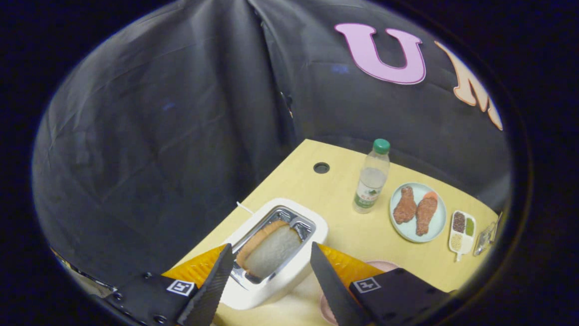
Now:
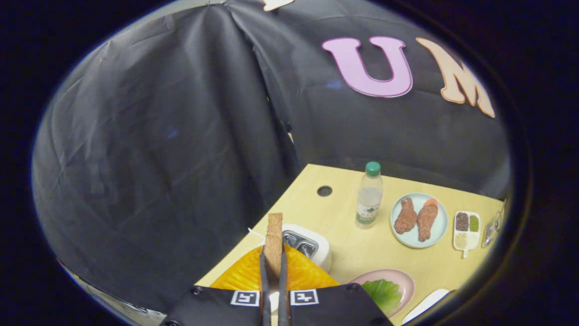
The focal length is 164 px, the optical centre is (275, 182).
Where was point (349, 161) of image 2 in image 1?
[349, 141]
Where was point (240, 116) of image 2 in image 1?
[239, 84]
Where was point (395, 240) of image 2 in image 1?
[393, 230]
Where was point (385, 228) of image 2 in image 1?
[383, 215]
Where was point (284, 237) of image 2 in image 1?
[276, 213]
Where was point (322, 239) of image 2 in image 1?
[320, 220]
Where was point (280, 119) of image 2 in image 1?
[281, 91]
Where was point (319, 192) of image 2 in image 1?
[316, 169]
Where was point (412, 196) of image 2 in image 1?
[412, 185]
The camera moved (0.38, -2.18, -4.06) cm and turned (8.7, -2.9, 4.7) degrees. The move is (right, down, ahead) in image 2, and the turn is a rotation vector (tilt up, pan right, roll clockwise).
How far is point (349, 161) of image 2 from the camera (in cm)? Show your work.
Match in image 1: (349, 141)
Lens distortion: too large to triangulate
Depth by eye ≈ 69.9 cm
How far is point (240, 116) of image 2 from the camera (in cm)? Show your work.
Match in image 1: (239, 84)
Lens distortion: too large to triangulate
Depth by eye ≈ 61.9 cm
